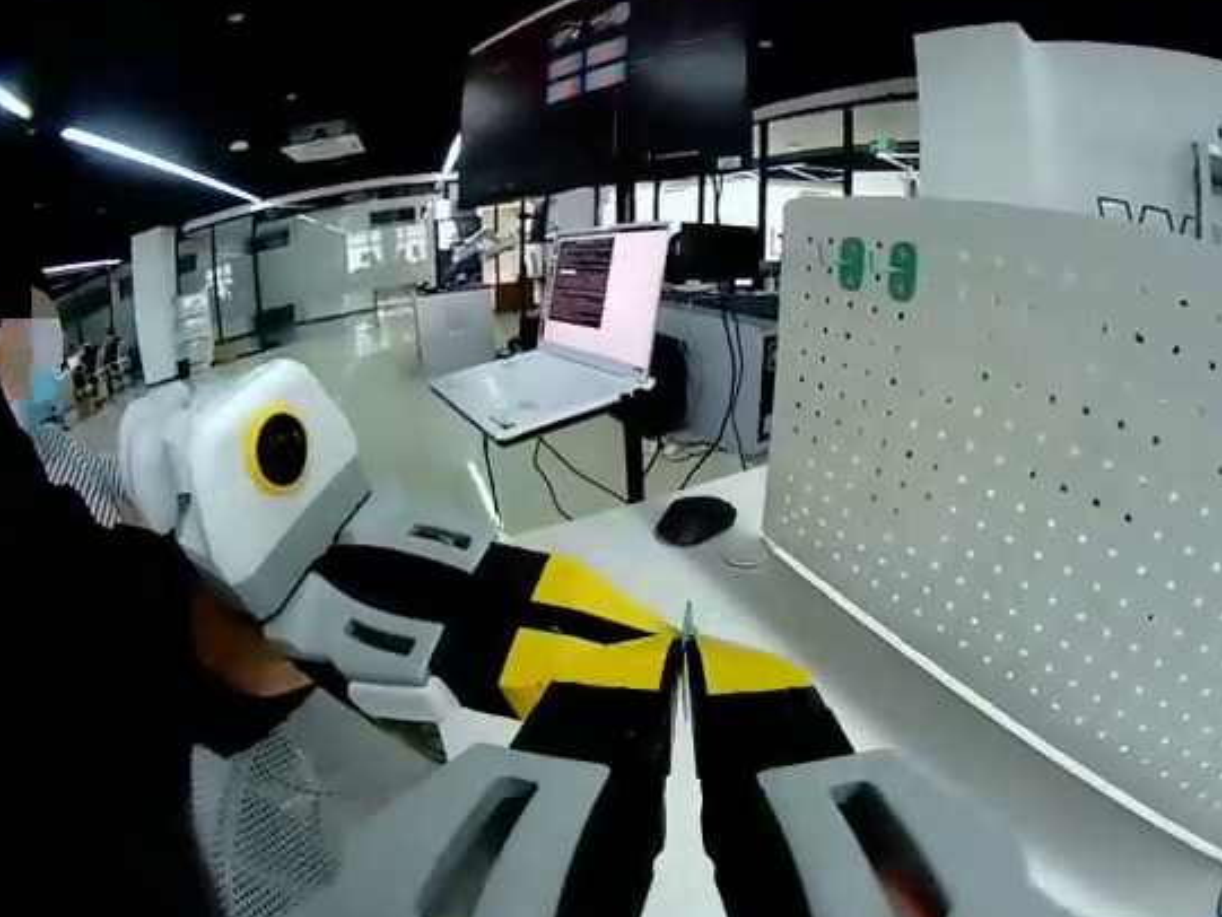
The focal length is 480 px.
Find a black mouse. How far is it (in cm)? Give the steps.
Position in the image: (690, 522)
Opposite edges: (658, 521), (732, 521)
Apparent size = 732 − 658 = 74 px
Physical size ≈ 8.9 cm
Depth = focal length × physical size ÷ apparent size = 480 × 8.9 ÷ 74 = 57.7 cm
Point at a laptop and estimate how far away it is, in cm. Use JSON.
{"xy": [606, 276], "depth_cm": 77.3}
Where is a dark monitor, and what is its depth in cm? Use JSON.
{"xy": [705, 251], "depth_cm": 275.2}
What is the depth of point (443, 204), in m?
5.126
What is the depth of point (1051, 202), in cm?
181.7
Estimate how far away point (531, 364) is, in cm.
83.5
